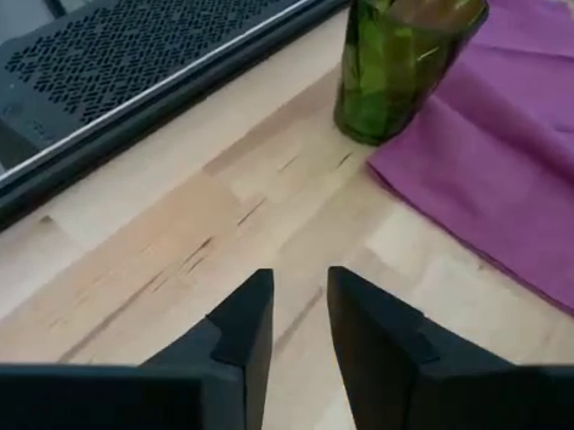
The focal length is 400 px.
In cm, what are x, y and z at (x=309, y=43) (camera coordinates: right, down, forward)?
(2.2, -17.5, 40.2)

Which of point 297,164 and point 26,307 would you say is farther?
point 297,164

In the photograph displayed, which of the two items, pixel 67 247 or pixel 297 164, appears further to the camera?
pixel 297 164

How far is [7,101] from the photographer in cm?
49.4

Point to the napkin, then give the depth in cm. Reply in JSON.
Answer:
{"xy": [532, 179], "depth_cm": 33.7}

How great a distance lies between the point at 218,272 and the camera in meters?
0.258

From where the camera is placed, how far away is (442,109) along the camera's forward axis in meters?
0.357

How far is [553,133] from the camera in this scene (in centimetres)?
35.7

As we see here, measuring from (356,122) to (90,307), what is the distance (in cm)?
23.7

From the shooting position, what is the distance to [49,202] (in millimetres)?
266

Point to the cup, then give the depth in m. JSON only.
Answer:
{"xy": [398, 57], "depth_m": 0.261}

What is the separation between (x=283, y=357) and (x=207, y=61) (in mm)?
253

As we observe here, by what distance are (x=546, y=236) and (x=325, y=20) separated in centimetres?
30.0

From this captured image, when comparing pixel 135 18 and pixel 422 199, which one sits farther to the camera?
pixel 135 18

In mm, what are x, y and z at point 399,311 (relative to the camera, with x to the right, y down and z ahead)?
(22, 19, 78)

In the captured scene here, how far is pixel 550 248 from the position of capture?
0.302 metres

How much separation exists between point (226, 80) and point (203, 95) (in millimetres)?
29

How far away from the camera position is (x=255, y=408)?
73 millimetres

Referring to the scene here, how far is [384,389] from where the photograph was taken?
0.231 ft
